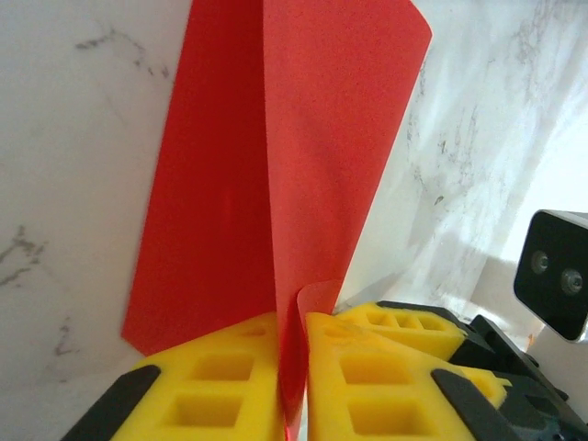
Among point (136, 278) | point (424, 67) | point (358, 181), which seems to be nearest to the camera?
point (136, 278)

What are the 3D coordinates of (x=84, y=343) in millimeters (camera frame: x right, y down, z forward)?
(-40, 24, 69)

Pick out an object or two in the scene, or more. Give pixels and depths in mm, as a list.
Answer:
- paper (276,166): 86 mm

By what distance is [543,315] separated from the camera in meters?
0.147

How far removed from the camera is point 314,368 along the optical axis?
2.51 inches

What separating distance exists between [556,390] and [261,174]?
0.452 feet

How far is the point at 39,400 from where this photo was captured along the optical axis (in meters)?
0.066

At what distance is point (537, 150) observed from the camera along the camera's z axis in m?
0.593

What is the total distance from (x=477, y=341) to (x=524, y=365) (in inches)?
0.71

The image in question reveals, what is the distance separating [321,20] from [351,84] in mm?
20

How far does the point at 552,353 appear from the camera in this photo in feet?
0.474

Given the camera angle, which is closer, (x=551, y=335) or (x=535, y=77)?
(x=551, y=335)

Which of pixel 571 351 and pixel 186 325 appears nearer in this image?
pixel 186 325

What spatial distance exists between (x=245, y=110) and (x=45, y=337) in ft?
0.184

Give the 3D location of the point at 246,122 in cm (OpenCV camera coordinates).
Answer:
(-1.0, -2.0, 7.5)

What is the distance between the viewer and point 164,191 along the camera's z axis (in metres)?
0.070

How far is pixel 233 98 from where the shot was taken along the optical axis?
2.80 inches

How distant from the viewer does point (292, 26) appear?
0.077m
